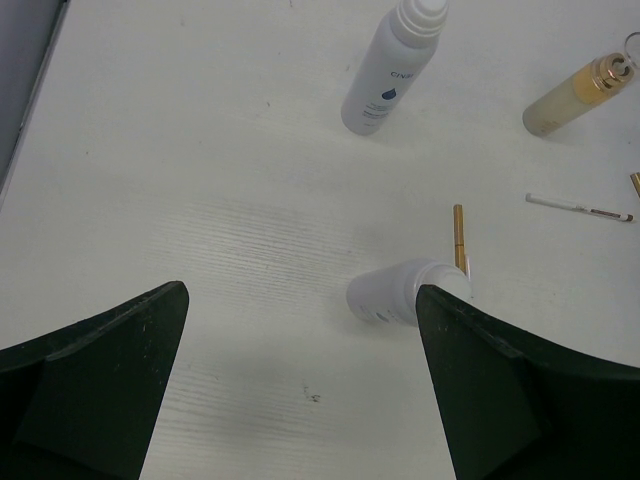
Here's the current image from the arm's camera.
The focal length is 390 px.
Let me know how far beyond the point at (115, 417) the point at (554, 268) sits along the viewing direction. [cm] Answer in JSON.

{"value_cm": 28.8}

Judging from the image, how far is the point at (337, 434) from the point at (115, 417), in cm? Answer in JSON.

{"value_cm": 26.5}

Looking at this photo, what's the depth of the point at (439, 257), in cm? Answer in JSON.

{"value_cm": 36.7}

What is the depth value of the point at (337, 434), in cm? Answer in JSON.

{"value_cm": 32.5}

